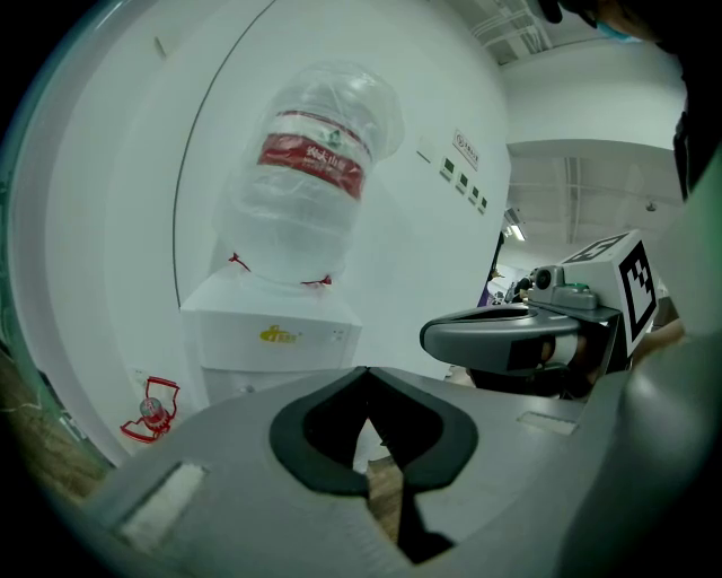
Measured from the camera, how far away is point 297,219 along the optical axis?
23.2 centimetres

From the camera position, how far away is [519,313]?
4.38 inches

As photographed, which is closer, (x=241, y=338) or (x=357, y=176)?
(x=241, y=338)

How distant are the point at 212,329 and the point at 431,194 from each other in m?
0.80

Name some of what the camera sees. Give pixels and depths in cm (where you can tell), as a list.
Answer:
- clear bottle (310, 168)
- white wall (429, 260): 73.7 cm

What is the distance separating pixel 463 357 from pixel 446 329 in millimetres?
21

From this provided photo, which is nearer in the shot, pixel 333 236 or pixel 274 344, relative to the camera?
pixel 274 344

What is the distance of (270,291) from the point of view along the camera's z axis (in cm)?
27.9

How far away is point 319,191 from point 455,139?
2.790ft

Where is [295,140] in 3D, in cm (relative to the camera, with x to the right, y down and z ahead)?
(-9.7, -20.9, 18.9)

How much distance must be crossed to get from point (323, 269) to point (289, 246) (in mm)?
88

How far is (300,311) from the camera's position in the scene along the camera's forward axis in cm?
26.2

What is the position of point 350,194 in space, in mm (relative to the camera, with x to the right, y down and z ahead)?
(-21, -155, 263)

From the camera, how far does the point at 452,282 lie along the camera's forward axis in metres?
0.89

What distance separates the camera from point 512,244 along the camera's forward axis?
394.9 cm

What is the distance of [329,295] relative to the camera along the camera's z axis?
0.38 metres

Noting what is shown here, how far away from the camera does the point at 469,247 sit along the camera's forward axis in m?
0.89

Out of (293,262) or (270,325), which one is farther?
(293,262)
